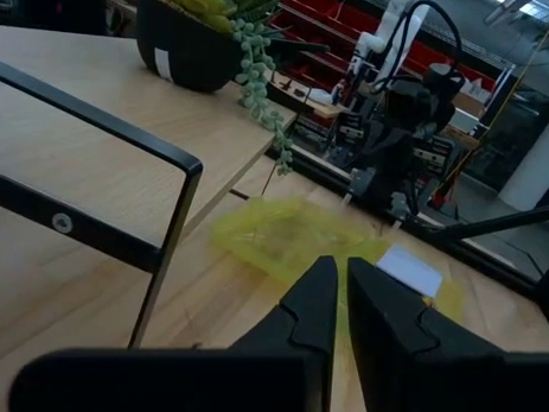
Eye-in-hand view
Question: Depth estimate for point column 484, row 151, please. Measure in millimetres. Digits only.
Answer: 4985

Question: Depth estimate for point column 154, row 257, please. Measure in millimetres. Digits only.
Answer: 136

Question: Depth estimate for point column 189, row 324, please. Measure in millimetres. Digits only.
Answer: 316

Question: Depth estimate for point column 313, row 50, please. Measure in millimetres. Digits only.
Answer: 460

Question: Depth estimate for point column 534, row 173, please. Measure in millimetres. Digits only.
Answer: 4800

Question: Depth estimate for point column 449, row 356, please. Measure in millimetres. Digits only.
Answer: 54

